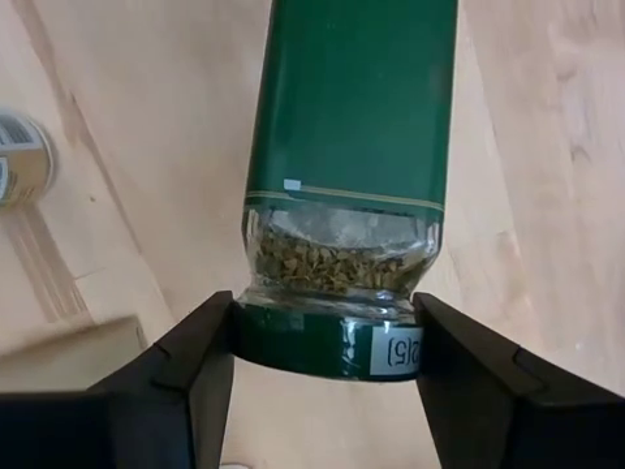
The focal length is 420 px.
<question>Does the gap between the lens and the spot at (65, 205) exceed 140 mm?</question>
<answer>yep</answer>
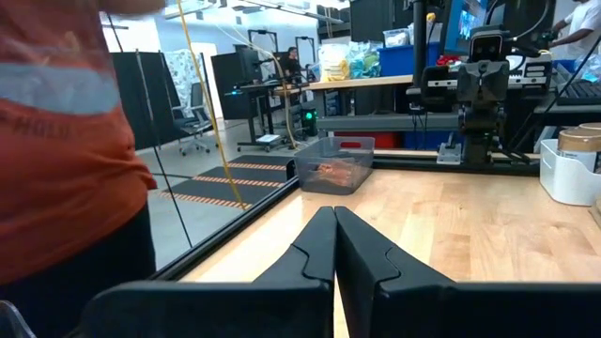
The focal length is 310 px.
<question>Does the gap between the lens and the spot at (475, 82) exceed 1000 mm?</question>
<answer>nope</answer>
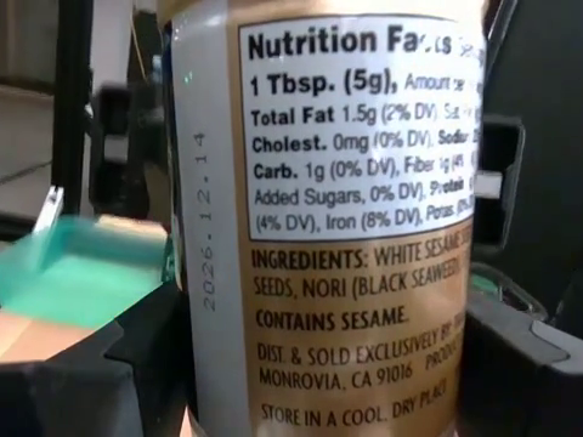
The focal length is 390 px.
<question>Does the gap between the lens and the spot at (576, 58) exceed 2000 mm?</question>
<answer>nope</answer>
